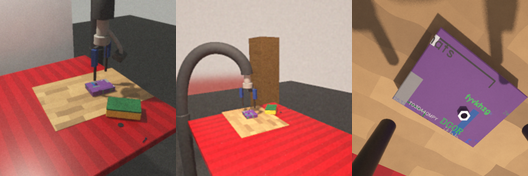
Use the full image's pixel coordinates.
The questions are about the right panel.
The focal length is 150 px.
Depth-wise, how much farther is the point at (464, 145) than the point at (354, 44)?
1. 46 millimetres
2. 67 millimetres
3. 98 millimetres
1.
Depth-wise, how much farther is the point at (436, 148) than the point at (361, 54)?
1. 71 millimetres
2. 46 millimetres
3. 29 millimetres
2.
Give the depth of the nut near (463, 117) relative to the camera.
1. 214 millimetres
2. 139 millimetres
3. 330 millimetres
2.
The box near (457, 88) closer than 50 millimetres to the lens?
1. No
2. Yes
1.
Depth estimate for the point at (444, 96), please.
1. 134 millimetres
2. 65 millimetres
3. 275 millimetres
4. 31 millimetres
1.
